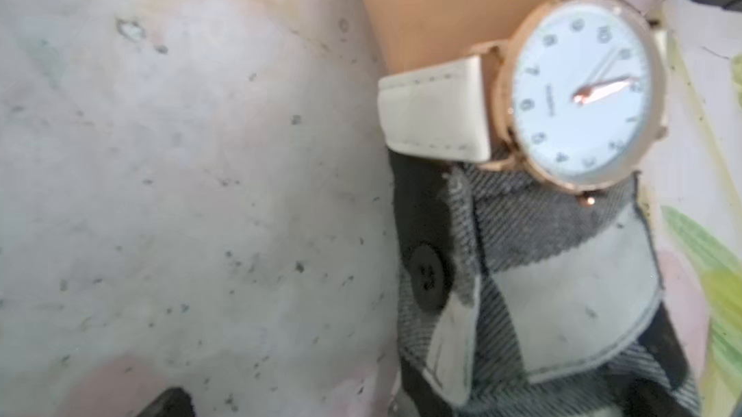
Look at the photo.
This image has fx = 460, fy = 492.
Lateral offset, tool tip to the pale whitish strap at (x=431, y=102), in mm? right by 4 mm
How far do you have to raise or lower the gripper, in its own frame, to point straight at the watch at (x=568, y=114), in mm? up by 57 mm
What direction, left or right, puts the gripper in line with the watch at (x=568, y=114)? right
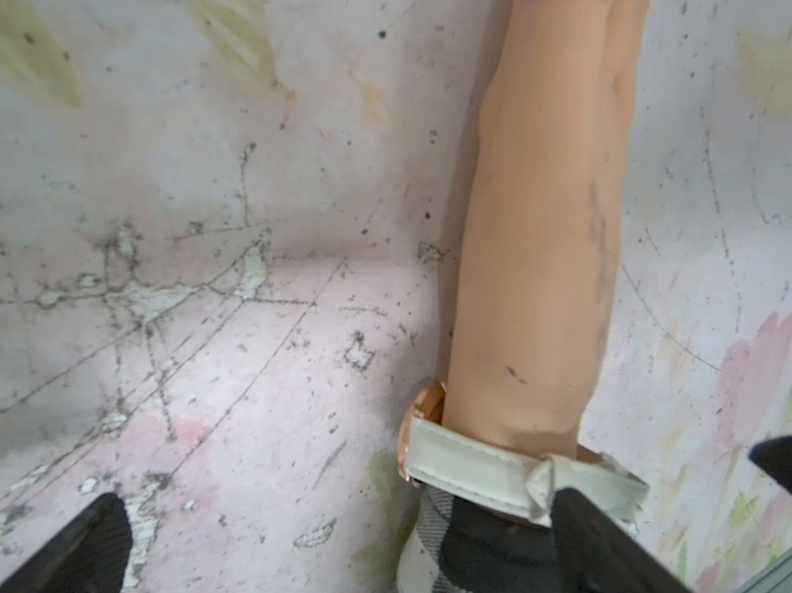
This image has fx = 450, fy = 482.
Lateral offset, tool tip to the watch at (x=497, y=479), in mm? right by 44 mm
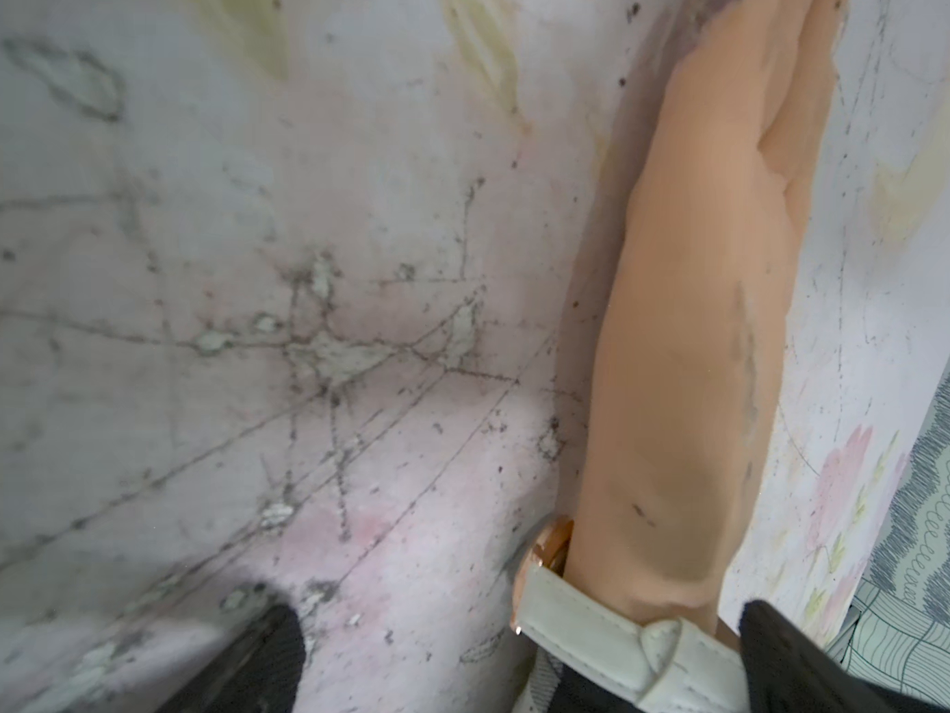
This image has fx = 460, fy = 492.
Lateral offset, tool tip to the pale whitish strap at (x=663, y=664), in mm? right by 33 mm
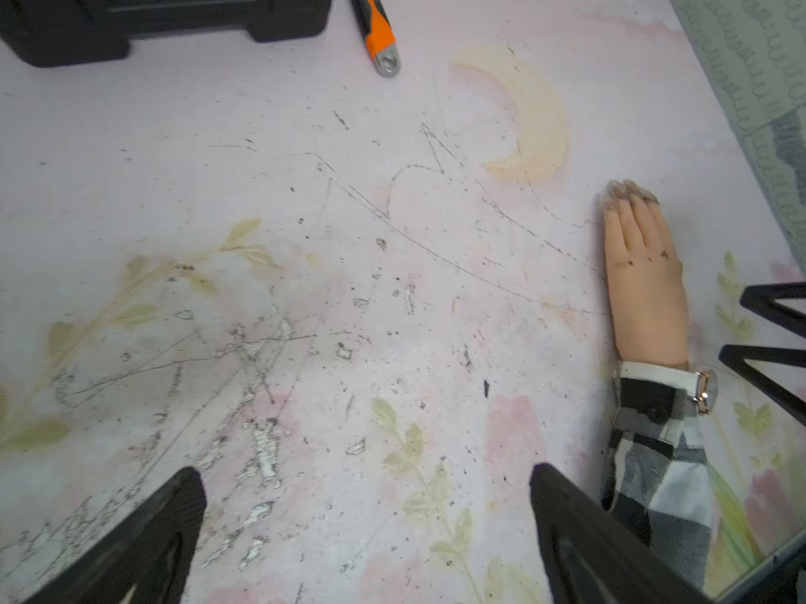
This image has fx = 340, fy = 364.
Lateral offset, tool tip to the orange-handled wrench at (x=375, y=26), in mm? right by 8 mm
